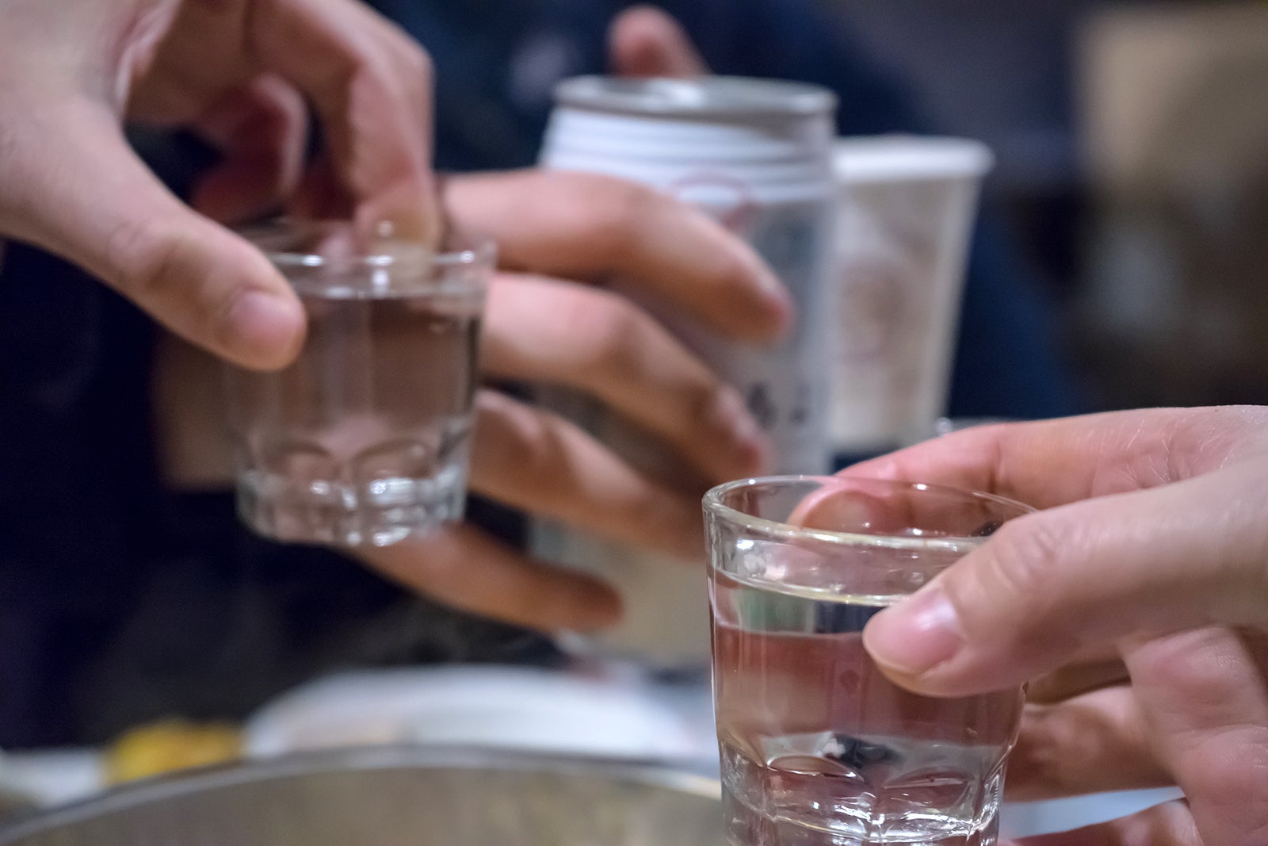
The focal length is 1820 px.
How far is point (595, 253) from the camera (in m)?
0.413
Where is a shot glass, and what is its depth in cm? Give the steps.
Location: (363, 389)
Edge pixels: (322, 541), (401, 243)
Apparent size = √((401 - 322)² + (541 - 243)²) = 308 px
Physical size ≈ 6.1 cm
Depth = focal length × physical size / apparent size = 1820 × 6.1 / 308 = 36.0 cm
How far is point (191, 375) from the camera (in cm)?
44.9
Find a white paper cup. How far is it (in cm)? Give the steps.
Location: (899, 283)
Edge pixels: (876, 450), (917, 139)
Apparent size = √((917 - 876)² + (450 - 139)²) = 314 px
Physical size ≈ 8.3 cm
Depth = focal length × physical size / apparent size = 1820 × 8.3 / 314 = 48.1 cm
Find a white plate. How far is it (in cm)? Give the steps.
Location: (475, 713)
Edge pixels: (257, 713), (710, 740)
Apparent size = √((710 - 257)² + (740 - 713)²) = 454 px
Physical size ≈ 11.8 cm
Depth = focal length × physical size / apparent size = 1820 × 11.8 / 454 = 47.3 cm
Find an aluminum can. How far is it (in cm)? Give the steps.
Location: (762, 208)
Edge pixels: (676, 660), (727, 82)
Apparent size = √((727 - 676)² + (660 - 82)²) = 580 px
Physical size ≈ 13.0 cm
Depth = focal length × physical size / apparent size = 1820 × 13.0 / 580 = 40.8 cm
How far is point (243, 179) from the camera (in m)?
0.423
